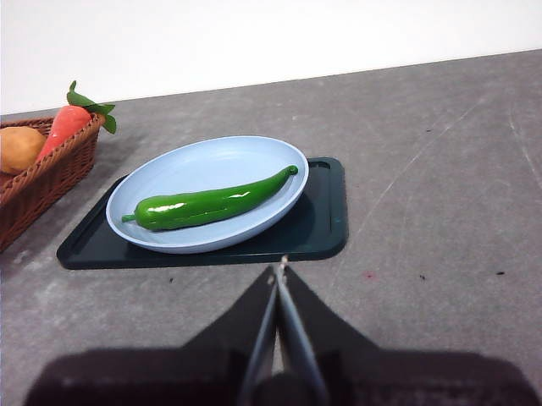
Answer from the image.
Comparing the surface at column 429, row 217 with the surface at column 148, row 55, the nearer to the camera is the surface at column 429, row 217.
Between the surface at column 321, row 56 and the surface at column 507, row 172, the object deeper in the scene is the surface at column 321, row 56.
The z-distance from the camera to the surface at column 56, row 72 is 0.770 m.
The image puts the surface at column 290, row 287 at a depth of 0.110 m.
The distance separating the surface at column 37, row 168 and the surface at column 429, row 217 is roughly 0.383 m.
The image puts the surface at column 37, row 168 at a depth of 0.391 m.
